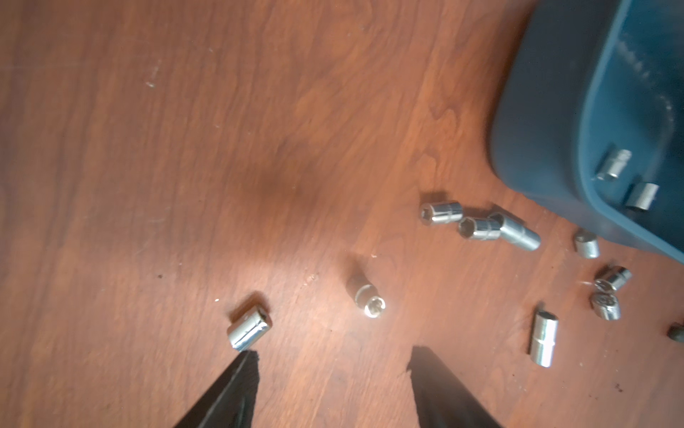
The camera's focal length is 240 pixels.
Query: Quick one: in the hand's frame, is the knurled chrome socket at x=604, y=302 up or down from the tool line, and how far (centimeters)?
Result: It's 10.4cm down in the gripper's frame.
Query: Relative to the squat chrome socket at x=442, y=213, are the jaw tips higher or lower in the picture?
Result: The jaw tips are lower in the picture.
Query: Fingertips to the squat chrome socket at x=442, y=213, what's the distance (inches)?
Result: 4.5in away.
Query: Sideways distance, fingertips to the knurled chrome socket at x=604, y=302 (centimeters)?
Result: 28.6cm right or so.
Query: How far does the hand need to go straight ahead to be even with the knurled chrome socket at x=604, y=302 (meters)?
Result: Around 0.128m to go.
